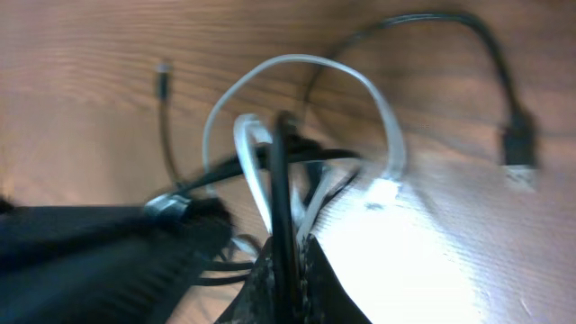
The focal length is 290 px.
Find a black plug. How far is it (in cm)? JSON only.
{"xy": [518, 135], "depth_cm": 16.5}
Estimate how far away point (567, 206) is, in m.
0.158
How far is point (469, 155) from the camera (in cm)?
18.0
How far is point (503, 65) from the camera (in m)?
0.165
